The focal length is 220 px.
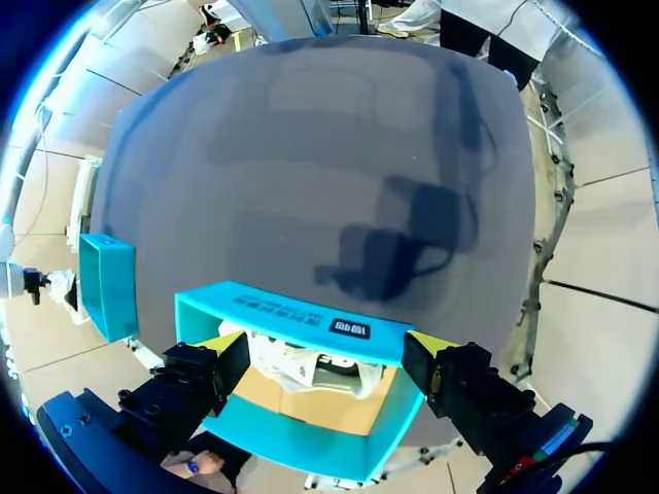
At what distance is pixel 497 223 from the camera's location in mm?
306

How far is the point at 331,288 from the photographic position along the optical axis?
36.7cm

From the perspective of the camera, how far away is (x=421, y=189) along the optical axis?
0.33 metres

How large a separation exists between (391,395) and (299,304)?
0.24 metres

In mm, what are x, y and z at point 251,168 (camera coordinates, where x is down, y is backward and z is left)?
(-166, -391, 150)

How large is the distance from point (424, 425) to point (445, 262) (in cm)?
37.4

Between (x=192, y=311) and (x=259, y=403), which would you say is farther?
(x=259, y=403)

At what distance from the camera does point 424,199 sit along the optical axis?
0.33 meters

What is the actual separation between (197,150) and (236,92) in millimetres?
178

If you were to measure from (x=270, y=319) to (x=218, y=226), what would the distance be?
24.5 cm

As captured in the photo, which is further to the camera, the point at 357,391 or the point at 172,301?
the point at 172,301

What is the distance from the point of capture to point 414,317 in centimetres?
34.1

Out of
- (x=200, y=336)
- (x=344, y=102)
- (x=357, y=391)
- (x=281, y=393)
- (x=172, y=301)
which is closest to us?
(x=357, y=391)

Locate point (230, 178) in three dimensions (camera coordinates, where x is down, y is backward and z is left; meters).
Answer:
(-0.152, -0.401, 0.202)

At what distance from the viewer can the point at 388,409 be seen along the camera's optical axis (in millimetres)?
307

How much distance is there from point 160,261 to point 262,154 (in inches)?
15.30

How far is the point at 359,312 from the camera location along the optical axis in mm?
359

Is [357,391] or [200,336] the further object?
[200,336]

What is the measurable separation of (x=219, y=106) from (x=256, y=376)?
2.116ft

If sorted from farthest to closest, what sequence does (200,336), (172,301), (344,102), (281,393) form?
(172,301) → (281,393) → (344,102) → (200,336)

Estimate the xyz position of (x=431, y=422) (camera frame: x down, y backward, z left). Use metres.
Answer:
(0.383, -0.334, -0.234)

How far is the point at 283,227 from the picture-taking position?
0.38 m

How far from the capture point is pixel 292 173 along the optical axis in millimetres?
375
